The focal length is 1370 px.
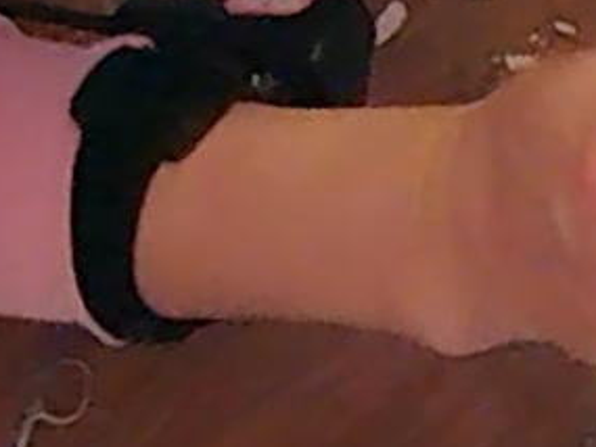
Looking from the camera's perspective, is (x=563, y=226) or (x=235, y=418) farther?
(x=235, y=418)

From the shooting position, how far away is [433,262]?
28.5 centimetres

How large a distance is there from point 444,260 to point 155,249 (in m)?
0.073

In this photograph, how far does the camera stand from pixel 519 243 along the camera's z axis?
0.824 feet

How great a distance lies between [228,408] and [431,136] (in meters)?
0.274

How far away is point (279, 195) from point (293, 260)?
1.5cm

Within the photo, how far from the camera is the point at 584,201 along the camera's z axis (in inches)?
8.68

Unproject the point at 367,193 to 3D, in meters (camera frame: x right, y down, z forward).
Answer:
(0.015, -0.007, 0.295)

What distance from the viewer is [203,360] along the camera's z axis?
1.784 feet

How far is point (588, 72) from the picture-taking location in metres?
0.243

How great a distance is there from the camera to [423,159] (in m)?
0.287

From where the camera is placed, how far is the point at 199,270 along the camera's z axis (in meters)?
0.317

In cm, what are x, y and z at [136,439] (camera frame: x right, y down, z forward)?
(-6.2, 8.3, 53.3)

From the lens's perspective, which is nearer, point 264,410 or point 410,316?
point 410,316

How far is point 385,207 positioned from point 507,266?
39 mm

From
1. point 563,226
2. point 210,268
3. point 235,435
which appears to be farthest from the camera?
point 235,435

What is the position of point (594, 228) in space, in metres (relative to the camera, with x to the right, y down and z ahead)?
(0.047, 0.001, 0.219)

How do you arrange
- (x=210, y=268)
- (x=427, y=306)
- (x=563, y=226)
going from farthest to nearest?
1. (x=210, y=268)
2. (x=427, y=306)
3. (x=563, y=226)

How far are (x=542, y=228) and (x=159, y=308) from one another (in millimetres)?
116

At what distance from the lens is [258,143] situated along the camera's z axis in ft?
1.010

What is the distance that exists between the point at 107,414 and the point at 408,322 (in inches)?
10.53

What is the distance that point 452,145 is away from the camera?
11.13 inches
